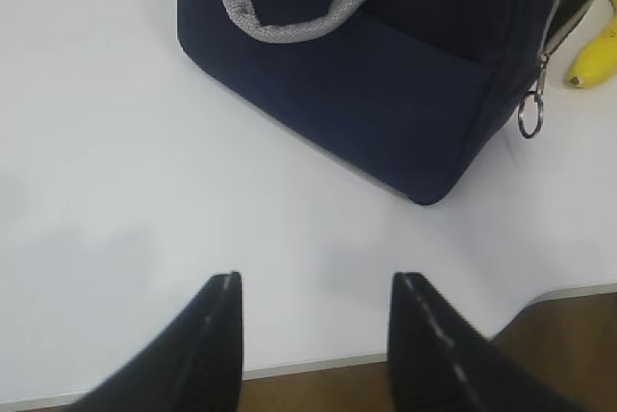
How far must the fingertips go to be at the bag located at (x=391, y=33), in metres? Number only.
0.185
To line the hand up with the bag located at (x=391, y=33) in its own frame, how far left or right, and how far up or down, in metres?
right: 0.038 / up: 0.035
